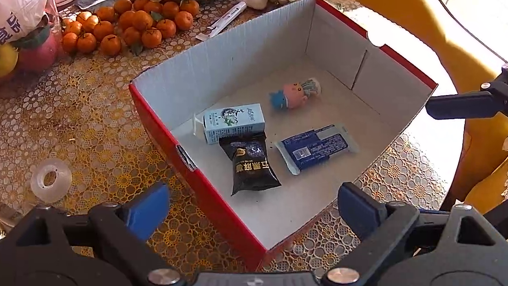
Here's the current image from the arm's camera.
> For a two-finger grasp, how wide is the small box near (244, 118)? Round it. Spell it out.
Three centimetres
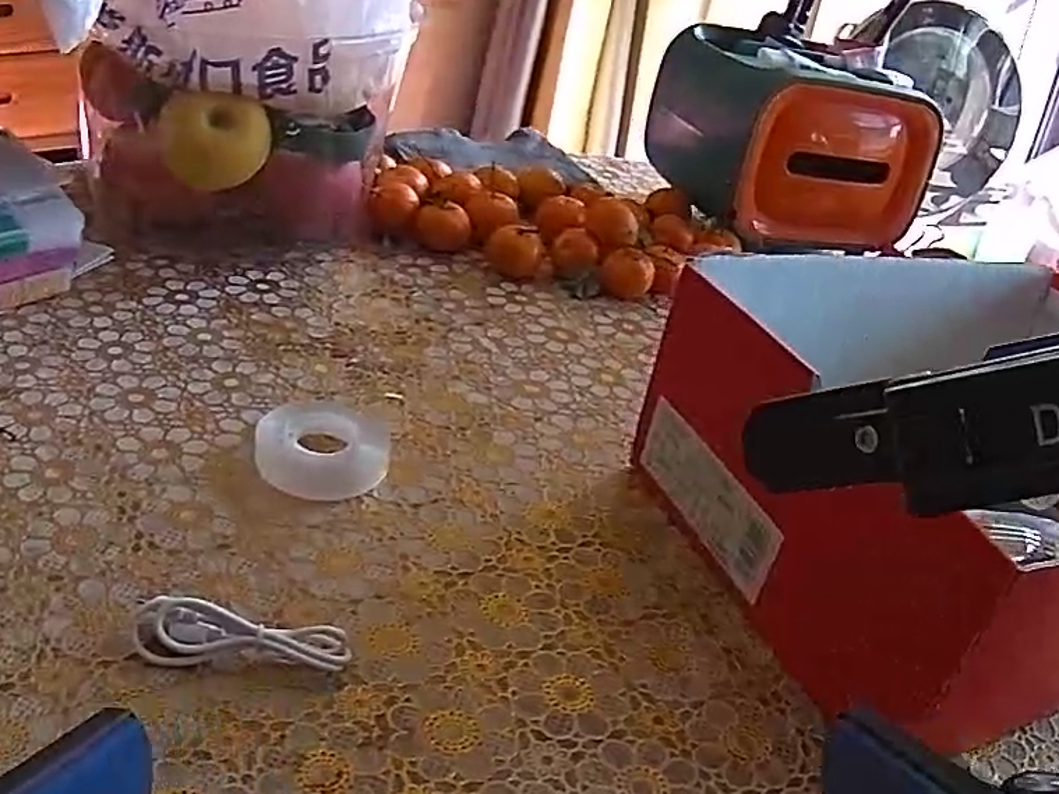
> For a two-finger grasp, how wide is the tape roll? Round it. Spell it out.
Six centimetres
